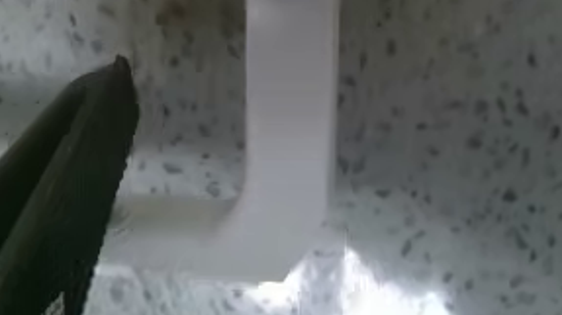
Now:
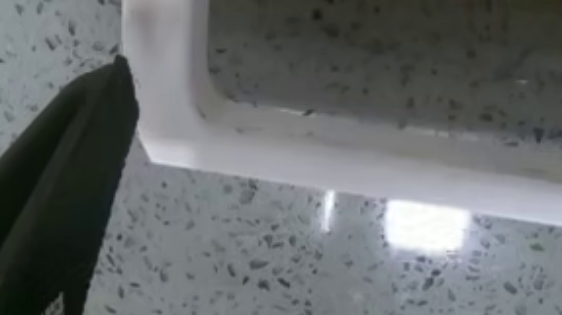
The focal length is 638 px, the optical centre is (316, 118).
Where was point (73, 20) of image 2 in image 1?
out of view
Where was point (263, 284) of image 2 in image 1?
out of view
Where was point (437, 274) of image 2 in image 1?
out of view
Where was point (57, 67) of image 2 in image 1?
out of view
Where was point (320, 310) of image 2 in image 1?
out of view
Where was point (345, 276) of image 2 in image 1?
out of view
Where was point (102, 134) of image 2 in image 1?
on the gripper
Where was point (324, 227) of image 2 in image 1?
out of view
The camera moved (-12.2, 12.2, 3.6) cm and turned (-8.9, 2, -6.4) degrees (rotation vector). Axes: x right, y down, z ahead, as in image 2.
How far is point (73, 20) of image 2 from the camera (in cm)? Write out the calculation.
Same point in image 1: out of view, so can't triangulate
Depth ≈ 16.7 cm
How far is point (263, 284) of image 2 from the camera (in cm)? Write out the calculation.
Same point in image 1: out of view, so can't triangulate
Depth ≈ 18.6 cm
